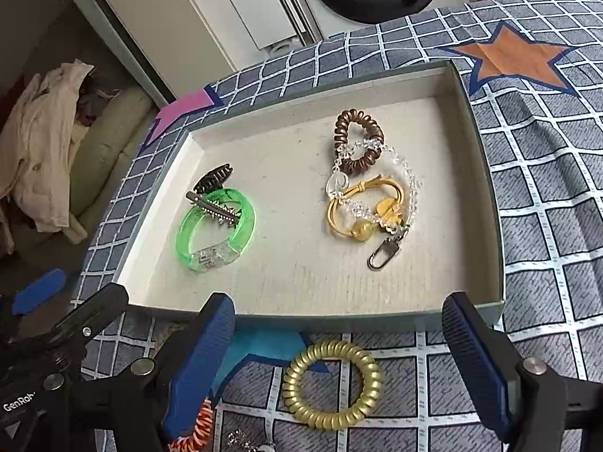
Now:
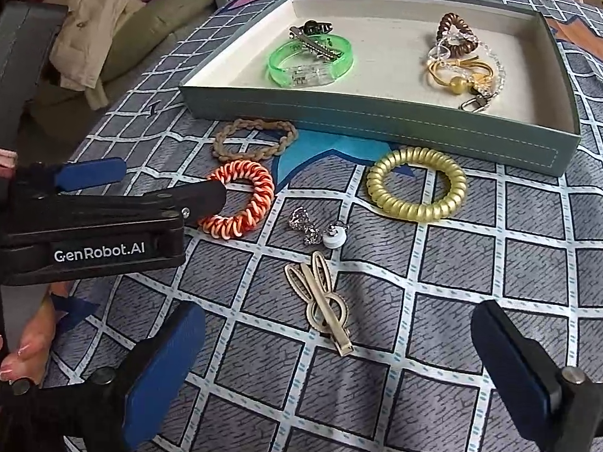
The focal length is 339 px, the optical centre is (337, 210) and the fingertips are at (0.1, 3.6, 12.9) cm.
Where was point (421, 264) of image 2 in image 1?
out of view
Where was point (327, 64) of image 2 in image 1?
[230, 231]
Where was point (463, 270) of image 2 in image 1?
out of view
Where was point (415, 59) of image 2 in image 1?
[317, 192]
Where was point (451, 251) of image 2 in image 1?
[373, 451]
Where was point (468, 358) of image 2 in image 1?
out of view
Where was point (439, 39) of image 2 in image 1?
[336, 158]
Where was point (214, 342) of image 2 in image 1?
out of view
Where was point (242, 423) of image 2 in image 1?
out of view
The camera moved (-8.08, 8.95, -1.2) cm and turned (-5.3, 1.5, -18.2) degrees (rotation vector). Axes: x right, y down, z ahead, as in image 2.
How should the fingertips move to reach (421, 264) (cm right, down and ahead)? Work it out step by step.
Match in image 1: out of view, so can't triangulate
Depth: about 16.2 cm
Right of the camera: about 4.2 cm
Down from the camera: about 2.7 cm
From the fingertips = (right, down, depth) - fingertips = (4.2, 2.7, 16.2) - (0.1, 3.6, 12.9) = (4.1, -0.9, 3.3) cm
Between the fingers? no
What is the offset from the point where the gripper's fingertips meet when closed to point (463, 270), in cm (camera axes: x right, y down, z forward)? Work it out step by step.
Match in image 1: out of view, so can't triangulate
Depth: about 15.6 cm
Right of the camera: about 6.2 cm
Down from the camera: about 2.9 cm
From the fingertips = (right, down, depth) - fingertips = (6.2, 2.9, 15.6) - (0.1, 3.6, 12.9) = (6.1, -0.7, 2.7) cm
Between the fingers? no
